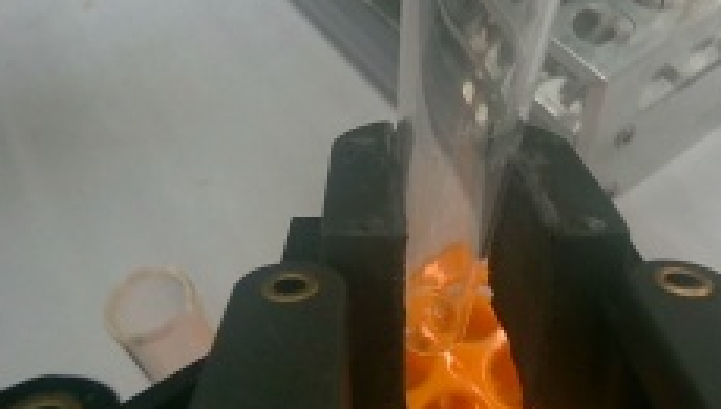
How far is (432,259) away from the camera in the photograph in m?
0.097

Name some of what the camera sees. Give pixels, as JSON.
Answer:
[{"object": "clear test tube", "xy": [483, 14]}]

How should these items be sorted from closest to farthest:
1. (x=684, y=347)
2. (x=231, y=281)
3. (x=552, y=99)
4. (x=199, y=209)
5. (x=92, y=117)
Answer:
(x=684, y=347)
(x=552, y=99)
(x=231, y=281)
(x=199, y=209)
(x=92, y=117)

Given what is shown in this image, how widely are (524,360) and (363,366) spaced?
2.1 centimetres

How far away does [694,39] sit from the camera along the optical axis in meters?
0.200

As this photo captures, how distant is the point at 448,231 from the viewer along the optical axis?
0.303 feet

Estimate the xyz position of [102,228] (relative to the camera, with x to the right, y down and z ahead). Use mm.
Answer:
(-101, 9, 273)

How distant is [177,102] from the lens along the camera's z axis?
30.8cm

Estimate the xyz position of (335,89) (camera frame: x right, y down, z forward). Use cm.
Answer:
(-1.1, -5.1, 30.1)

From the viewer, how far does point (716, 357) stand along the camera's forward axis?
6.1 cm

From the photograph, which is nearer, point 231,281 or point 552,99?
point 552,99

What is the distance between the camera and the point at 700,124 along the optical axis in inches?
9.78

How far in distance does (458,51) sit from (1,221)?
0.858ft

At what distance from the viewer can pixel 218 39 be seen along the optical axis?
0.331 m

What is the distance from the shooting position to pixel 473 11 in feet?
0.223

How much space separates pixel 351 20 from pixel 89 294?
0.169 m

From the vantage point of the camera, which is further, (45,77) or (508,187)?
(45,77)

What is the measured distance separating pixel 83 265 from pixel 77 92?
0.098 meters
